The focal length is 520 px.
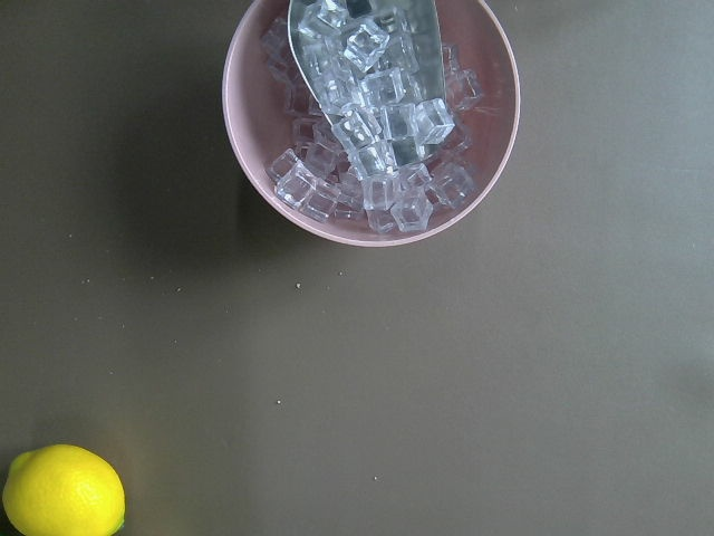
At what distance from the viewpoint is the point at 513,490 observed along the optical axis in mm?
450

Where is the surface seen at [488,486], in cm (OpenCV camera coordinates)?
(11.3, 19.1, 44.8)

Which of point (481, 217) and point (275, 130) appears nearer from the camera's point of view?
point (275, 130)

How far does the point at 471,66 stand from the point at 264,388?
0.304 metres

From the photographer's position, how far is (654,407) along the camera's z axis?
0.460 meters

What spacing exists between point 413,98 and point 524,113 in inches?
5.69

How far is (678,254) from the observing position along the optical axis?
0.460 m

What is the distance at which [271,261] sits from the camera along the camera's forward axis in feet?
1.421

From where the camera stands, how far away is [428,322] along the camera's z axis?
1.455 feet

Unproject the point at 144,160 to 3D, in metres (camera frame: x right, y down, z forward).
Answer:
(-0.176, -0.087, 0.425)

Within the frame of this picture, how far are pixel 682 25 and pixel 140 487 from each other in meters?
0.618

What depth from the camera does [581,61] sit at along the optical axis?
45.3cm

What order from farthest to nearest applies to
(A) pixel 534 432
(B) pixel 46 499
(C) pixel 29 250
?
1. (A) pixel 534 432
2. (C) pixel 29 250
3. (B) pixel 46 499

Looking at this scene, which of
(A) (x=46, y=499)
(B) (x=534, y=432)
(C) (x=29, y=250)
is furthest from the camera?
(B) (x=534, y=432)

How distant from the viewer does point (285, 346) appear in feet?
1.424

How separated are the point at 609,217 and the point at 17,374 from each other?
51.7 cm

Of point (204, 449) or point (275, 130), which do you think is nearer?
point (275, 130)

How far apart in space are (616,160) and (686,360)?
19.0 centimetres

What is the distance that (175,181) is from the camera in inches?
16.80

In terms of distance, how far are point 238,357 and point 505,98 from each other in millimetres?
290

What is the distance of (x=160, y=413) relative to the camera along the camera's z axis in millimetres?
427

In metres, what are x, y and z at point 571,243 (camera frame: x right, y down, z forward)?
(0.187, -0.020, 0.453)
